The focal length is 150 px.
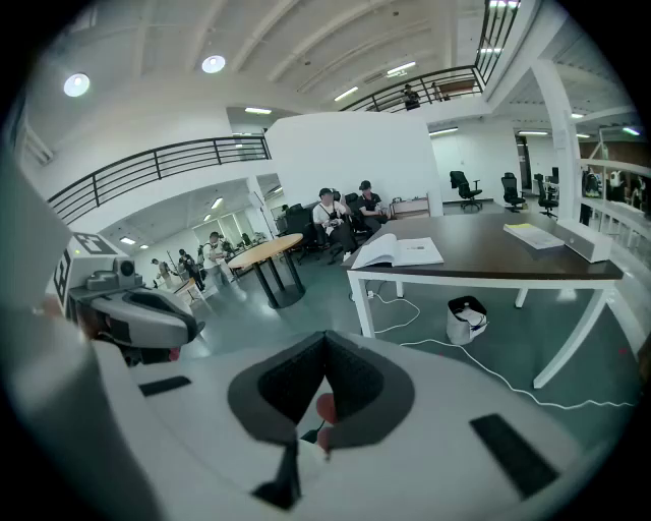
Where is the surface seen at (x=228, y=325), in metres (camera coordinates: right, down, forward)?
(-1.371, 0.981, 1.899)

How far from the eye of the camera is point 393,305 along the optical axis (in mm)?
1368

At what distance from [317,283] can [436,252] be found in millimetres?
1835

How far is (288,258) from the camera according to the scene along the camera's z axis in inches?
76.74

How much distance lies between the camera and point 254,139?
158.53 inches

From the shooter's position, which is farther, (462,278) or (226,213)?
(226,213)

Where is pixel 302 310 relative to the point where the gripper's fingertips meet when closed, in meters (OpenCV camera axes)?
(-0.244, 0.588, 1.652)

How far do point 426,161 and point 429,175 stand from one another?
263mm

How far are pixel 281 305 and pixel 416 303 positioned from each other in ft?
5.221

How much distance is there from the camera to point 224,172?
10.662 feet

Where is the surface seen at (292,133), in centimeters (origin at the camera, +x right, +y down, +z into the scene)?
(-83.6, -328.7, 342.1)

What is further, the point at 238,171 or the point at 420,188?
the point at 238,171

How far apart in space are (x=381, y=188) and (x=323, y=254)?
5.957 feet

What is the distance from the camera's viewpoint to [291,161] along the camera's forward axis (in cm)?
383.2

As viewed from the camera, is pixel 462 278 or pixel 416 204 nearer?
pixel 462 278

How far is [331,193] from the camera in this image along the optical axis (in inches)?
91.65

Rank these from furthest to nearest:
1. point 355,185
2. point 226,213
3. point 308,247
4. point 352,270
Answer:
point 226,213, point 308,247, point 355,185, point 352,270

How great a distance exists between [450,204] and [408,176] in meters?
3.039

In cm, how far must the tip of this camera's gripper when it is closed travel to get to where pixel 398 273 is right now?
53.1

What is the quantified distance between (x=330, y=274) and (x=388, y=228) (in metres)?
1.456

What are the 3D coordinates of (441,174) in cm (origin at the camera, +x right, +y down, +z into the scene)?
(375.8, -262.3, 383.4)

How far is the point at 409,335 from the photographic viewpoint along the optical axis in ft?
3.359

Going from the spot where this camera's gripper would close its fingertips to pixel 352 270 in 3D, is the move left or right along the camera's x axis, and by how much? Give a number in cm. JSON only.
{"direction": "right", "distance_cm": 13.6}

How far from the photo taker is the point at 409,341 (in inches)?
38.60

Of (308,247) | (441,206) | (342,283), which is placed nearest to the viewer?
(342,283)

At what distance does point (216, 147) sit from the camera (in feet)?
10.056

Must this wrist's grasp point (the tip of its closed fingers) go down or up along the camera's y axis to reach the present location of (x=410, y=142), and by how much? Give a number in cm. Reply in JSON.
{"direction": "up", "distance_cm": 210.8}
